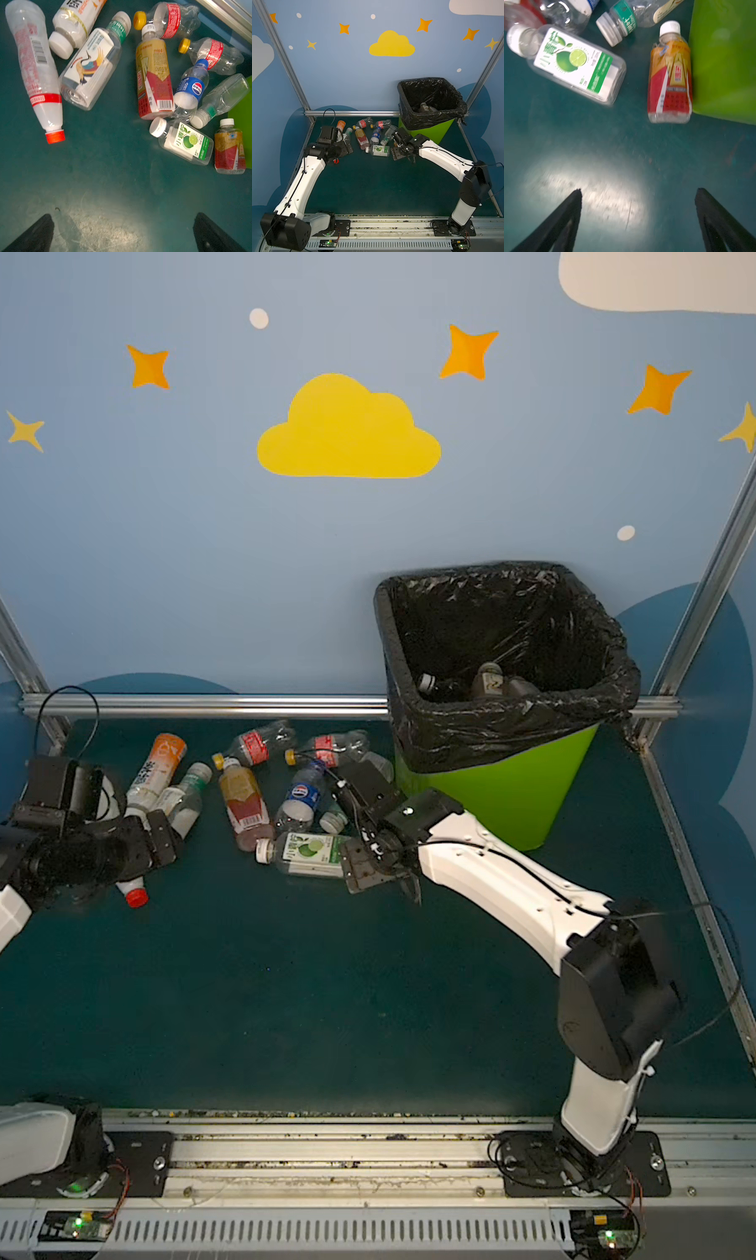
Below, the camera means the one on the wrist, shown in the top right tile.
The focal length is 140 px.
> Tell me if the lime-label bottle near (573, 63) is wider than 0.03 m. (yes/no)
yes
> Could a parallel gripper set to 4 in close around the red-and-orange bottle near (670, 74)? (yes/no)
yes
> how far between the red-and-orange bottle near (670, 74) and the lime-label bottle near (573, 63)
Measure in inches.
5.1
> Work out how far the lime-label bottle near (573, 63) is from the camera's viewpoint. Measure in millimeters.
190
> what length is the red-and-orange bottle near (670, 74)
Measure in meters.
0.130
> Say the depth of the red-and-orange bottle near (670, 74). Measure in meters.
0.179
